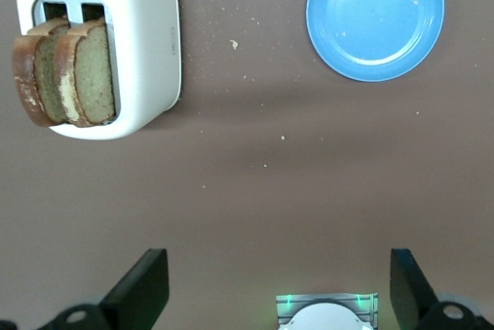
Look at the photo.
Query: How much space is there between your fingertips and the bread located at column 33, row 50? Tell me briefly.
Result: Something like 34.1 centimeters.
